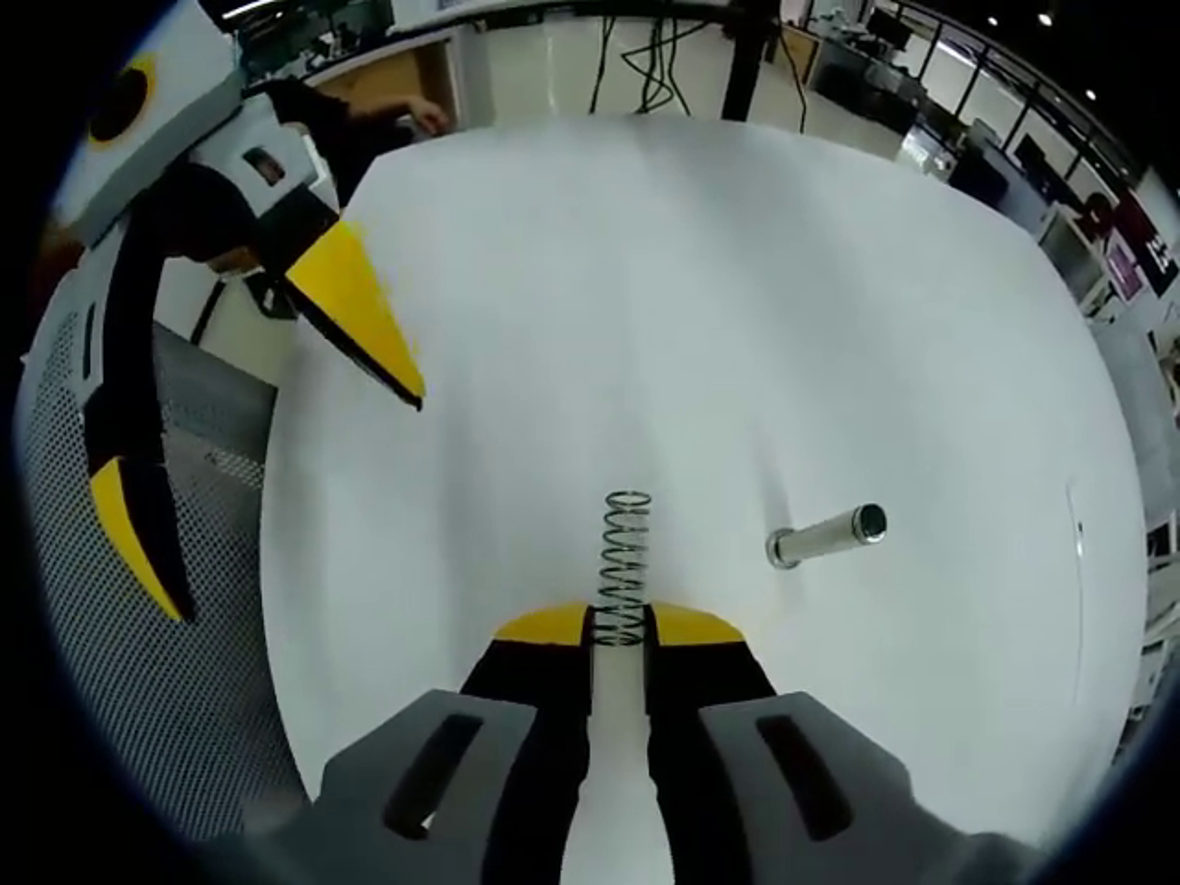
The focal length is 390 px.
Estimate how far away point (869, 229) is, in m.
0.234
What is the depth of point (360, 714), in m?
0.105
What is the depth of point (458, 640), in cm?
12.2
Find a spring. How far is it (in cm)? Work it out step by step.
Position in the image: (627, 552)
Edges: (602, 567), (646, 570)
Apparent size = sqrt((646 - 602)^2 + (570 - 567)^2) = 44 px
Real size: about 1.6 cm
Distance from the camera = focal length * real size / apparent size = 390 * 1.6 / 44 = 14.2 cm
